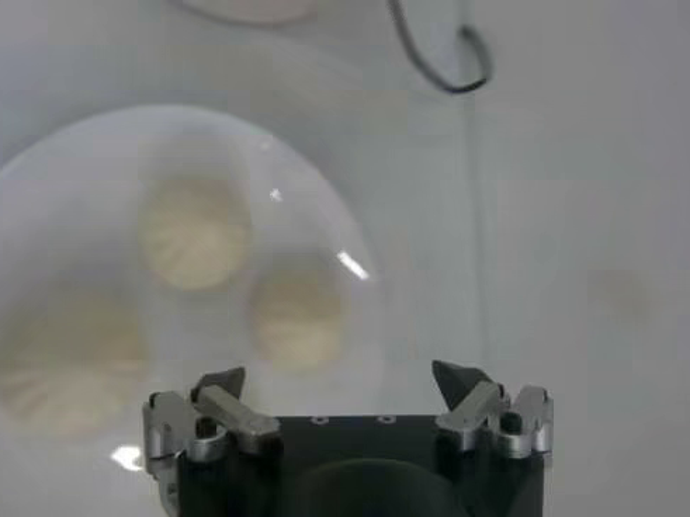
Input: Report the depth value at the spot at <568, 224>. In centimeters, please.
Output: Somewhere near 48.2 cm.
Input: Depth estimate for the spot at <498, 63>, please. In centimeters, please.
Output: That's 55.6 cm.
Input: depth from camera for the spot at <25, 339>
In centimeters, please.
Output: About 25.6 cm from the camera.
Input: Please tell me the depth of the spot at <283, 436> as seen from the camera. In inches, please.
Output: Looks like 6.0 in.
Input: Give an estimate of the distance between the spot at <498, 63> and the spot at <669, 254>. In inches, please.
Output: 11.3 in or so.
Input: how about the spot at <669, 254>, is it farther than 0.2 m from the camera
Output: yes
